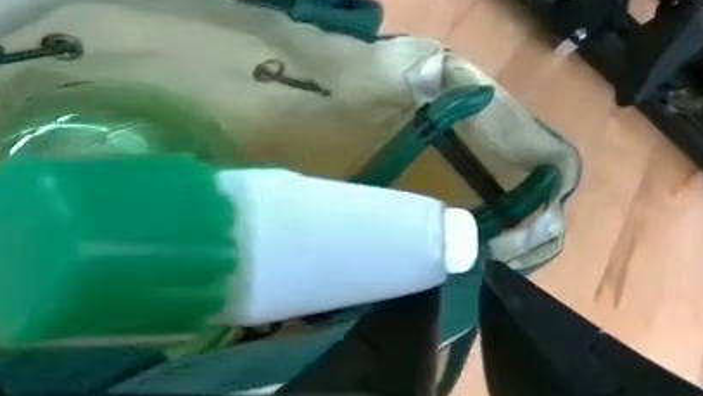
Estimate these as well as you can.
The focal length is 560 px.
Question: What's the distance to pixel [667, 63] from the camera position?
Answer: Approx. 24.4 cm.

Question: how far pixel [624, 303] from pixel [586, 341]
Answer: Approx. 33.4 cm.

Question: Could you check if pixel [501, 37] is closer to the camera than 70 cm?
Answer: Yes.

